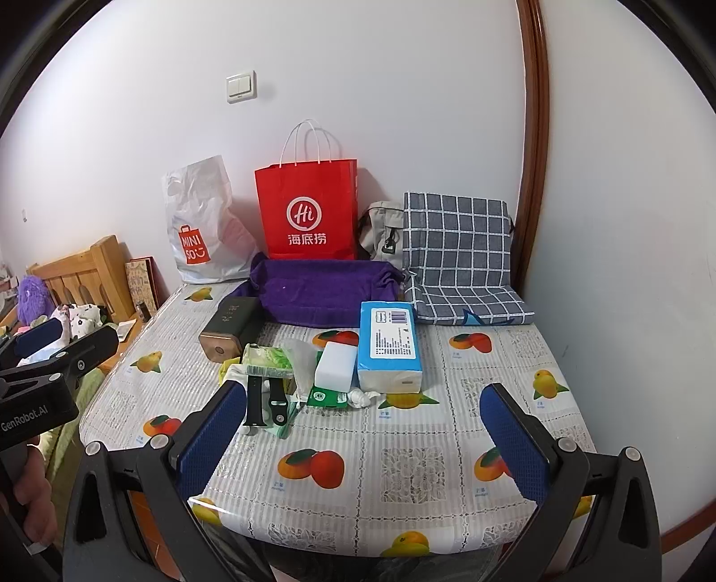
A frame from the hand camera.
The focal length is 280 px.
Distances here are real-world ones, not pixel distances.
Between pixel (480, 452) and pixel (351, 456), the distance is 169 millimeters.
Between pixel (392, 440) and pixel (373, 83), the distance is 769 millimeters.
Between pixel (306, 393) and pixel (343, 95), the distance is 687 millimeters.
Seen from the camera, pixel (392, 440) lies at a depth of 329 millimeters.
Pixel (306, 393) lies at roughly 363 millimeters from the camera.
